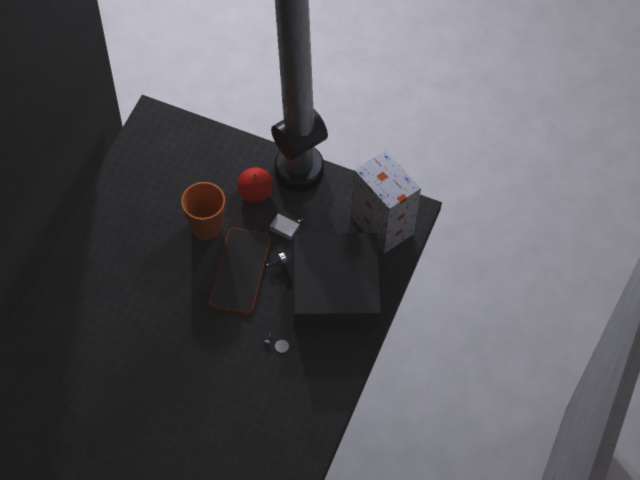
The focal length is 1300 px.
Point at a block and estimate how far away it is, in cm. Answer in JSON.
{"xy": [284, 227], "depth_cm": 229.1}
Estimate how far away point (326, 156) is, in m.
3.173
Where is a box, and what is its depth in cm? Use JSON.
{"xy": [385, 201], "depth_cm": 215.8}
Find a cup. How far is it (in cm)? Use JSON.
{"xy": [204, 209], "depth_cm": 230.1}
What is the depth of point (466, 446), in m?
2.816
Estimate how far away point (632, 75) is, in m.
3.310
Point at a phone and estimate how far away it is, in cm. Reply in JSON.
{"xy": [240, 271], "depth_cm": 225.5}
